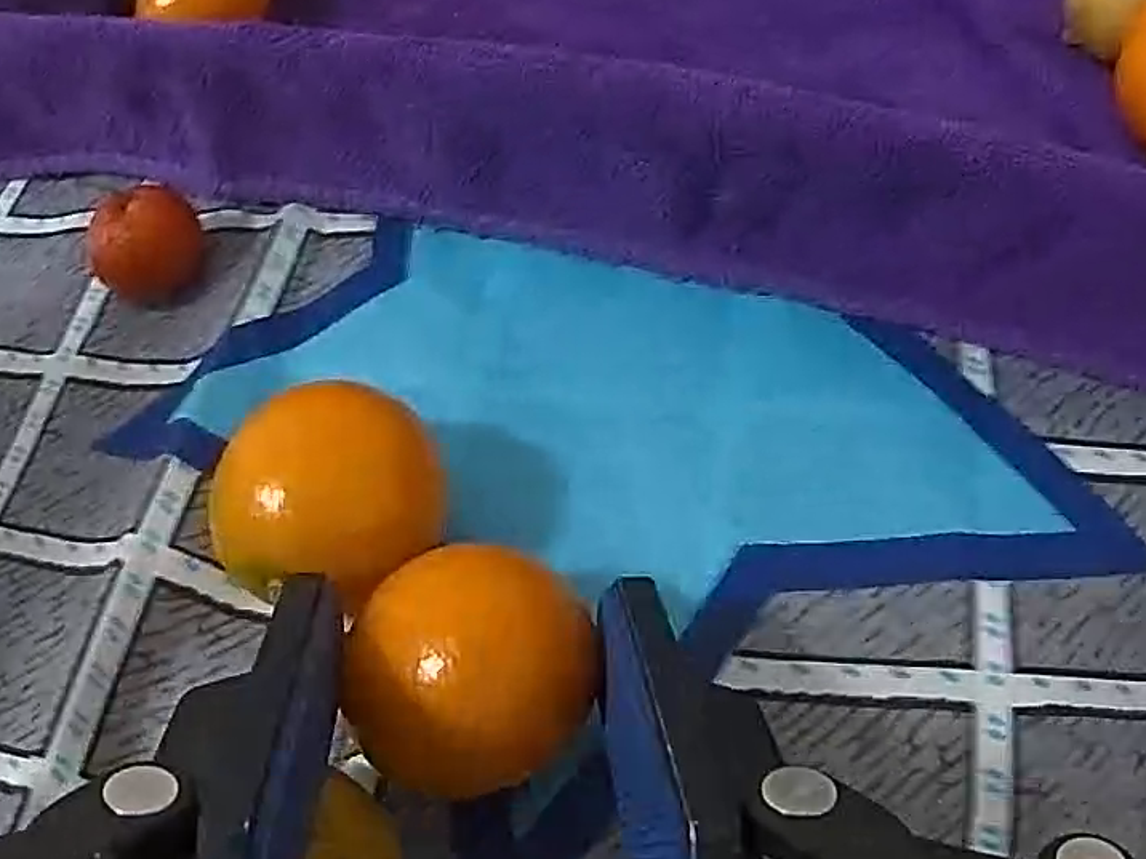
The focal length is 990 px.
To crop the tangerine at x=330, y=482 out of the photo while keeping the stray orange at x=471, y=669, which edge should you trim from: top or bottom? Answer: Top
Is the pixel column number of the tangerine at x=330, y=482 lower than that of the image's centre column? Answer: Yes
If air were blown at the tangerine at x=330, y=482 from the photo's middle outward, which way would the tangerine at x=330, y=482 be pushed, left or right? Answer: Left
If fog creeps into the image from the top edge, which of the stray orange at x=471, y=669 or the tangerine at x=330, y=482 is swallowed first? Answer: The tangerine
